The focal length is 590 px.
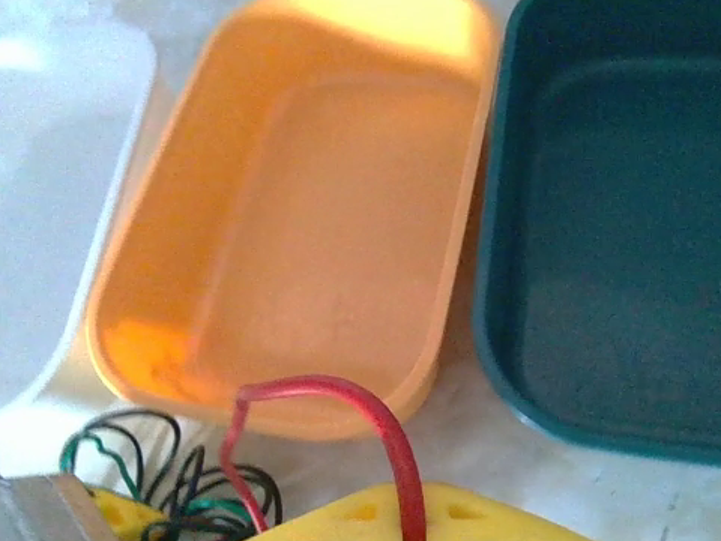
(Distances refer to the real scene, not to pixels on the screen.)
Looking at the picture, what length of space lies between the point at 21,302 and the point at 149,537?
196mm

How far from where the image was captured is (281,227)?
347 mm

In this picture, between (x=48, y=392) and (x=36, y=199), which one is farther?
(x=36, y=199)

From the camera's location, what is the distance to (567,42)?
323 mm

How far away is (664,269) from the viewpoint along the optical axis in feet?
0.911

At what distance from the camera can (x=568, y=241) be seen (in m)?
0.298

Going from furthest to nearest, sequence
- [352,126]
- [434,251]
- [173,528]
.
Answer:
[352,126] → [434,251] → [173,528]

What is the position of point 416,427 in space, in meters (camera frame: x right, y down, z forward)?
(0.027, 0.075, 0.279)

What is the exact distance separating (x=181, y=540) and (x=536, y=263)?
213 mm

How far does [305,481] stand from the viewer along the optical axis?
11.06 inches

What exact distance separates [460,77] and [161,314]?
0.214 meters

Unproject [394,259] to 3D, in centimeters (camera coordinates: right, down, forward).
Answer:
(1.9, -0.6, 31.9)

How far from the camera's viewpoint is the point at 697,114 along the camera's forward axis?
30.8 cm

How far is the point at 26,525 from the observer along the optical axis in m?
0.147

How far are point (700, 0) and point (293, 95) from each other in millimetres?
237

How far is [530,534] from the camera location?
0.070m

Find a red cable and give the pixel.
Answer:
[373, 411]

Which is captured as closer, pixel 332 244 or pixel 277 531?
pixel 277 531
